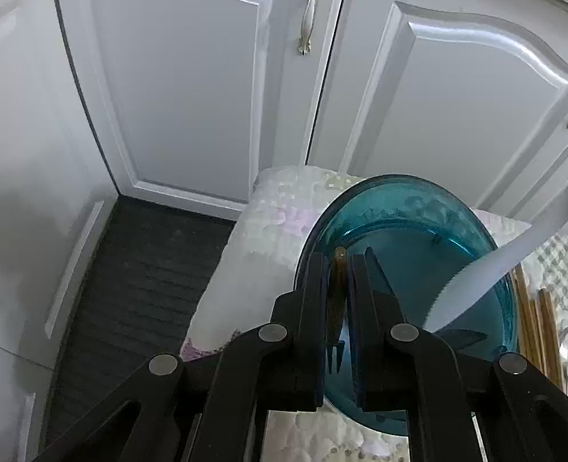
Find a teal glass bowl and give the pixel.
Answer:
(412,242)

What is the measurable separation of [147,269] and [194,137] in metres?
0.350

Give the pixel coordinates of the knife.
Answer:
(487, 276)

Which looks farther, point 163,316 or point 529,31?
point 163,316

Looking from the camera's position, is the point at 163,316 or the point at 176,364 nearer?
the point at 176,364

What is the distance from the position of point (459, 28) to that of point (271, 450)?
48.5 centimetres

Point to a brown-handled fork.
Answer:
(338, 295)

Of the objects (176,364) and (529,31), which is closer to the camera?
(176,364)

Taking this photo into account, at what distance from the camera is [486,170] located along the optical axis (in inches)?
21.68

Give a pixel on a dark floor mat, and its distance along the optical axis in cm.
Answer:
(138, 283), 77.0 cm

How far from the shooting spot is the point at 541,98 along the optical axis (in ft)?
1.294

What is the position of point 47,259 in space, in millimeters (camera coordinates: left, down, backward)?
(465, 72, -579)

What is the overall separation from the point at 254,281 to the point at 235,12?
1.104 ft

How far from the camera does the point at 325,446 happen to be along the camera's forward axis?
223 millimetres

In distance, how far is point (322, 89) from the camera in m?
0.476

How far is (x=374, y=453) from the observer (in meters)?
0.220

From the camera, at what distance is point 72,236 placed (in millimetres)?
662

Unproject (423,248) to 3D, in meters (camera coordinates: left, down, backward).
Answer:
(-0.078, 0.011, -0.189)

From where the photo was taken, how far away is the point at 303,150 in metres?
0.592

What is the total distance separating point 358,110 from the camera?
0.497m

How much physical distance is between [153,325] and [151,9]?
61.2 cm
